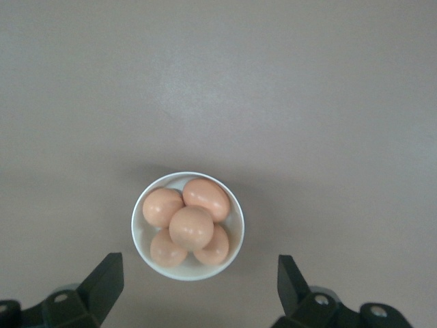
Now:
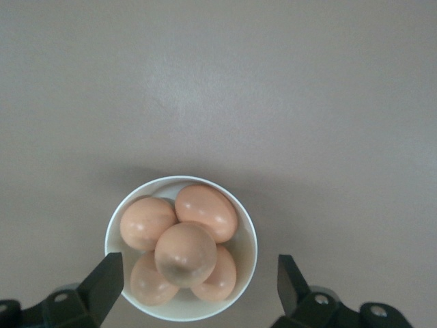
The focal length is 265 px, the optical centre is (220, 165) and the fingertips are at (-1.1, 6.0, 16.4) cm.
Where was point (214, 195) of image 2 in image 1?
[212, 187]
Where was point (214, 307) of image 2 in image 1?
[211, 269]
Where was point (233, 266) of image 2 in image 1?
[226, 239]
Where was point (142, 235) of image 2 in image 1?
[159, 215]
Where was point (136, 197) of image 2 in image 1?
[153, 188]
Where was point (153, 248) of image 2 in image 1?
[167, 225]
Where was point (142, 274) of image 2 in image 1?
[159, 244]
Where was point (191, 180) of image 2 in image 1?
[194, 175]
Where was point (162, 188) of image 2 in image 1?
[171, 181]
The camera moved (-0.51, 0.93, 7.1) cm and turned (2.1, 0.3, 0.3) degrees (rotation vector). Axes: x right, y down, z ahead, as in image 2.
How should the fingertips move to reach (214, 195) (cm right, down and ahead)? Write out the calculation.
Match in image 1: (212, 187)
Lens distortion: small
Without the rotation = (212, 187) rotated by (-2.1, -0.3, -0.3) degrees = (211, 197)
Shift in x = 211 − 214 = -3 px, too small to triangulate
Estimated depth ≈ 21.3 cm
Right of the camera = (x − centre x) × depth / focal length = (214 − 220) × 21.3 / 265 = -0.5 cm
Down from the camera = (y − centre y) × depth / focal length = (195 − 165) × 21.3 / 265 = 2.4 cm
From the fingertips = (right, down, depth) − fingertips = (-0.5, 2.4, 21.3) − (-1.1, 6.0, 16.4) = (0.6, -3.6, 4.9) cm
Between the fingers? no
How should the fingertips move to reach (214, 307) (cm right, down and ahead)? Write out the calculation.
Match in image 1: (211, 269)
Lens distortion: small
Without the rotation = (211, 269) rotated by (-2.1, -0.3, -0.3) degrees = (210, 280)
Shift in y = 280 − 307 = -27 px
Pixels from centre = 280 − 165 = 115 px
Depth = (focal length × move down − pixels from centre × move ahead) / shift = (265 × 0.93 − 115 × 7.1) / (-27) = (246.45 − 816.5) / (-27) = -570.05 / (-27) = 21.1 cm
Right of the camera ≈ -0.4 cm
Down from the camera ≈ 11.5 cm
From the fingertips = (right, down, depth) − fingertips = (-0.4, 11.5, 21.1) − (-1.1, 6.0, 16.4) = (0.7, 5.5, 4.7) cm
Between the fingers? no
